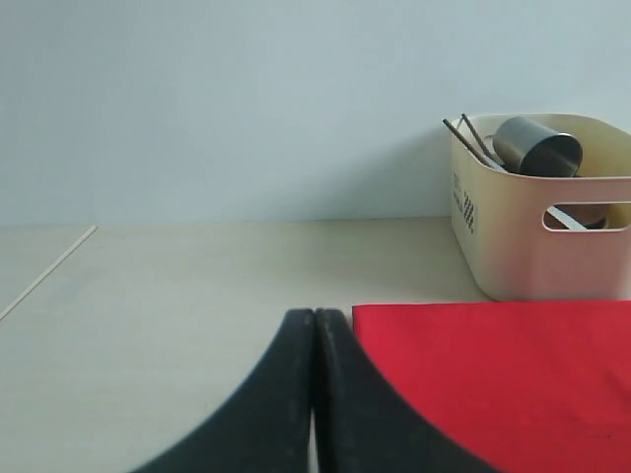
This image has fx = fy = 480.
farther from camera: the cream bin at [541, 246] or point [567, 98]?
Of the cream bin at [541, 246] and point [567, 98], the one with the larger depth is point [567, 98].
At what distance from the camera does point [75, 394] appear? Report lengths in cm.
Point [75, 394] appears at a camera distance of 40.4 cm.
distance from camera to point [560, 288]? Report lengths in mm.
The camera sees point [560, 288] at a depth of 458 mm.
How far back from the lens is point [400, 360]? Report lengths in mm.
The distance between the lens and point [400, 360] is 392 mm.
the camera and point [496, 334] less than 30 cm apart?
No
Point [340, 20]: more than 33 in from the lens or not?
No
